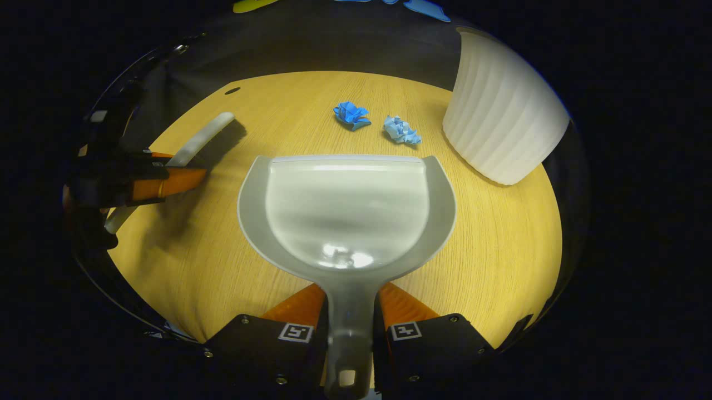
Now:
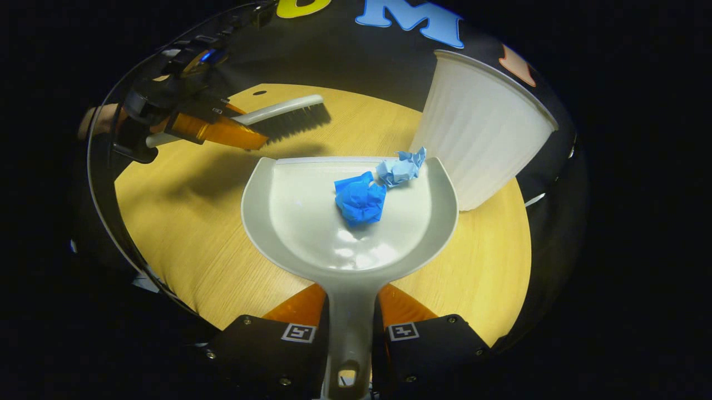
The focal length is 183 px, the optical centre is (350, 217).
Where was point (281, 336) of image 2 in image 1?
on the gripper
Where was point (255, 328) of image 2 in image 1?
on the gripper
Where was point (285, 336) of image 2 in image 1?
on the gripper
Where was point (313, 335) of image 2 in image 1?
on the gripper
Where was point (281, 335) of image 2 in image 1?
on the gripper
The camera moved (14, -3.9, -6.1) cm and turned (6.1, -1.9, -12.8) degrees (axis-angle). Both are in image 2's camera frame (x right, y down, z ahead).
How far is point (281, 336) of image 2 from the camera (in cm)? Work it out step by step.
Match in image 1: it moves with the camera, so can't triangulate
Depth ≈ 6.1 cm
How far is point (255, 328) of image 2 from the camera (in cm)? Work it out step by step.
Match in image 1: it moves with the camera, so can't triangulate
Depth ≈ 6.3 cm
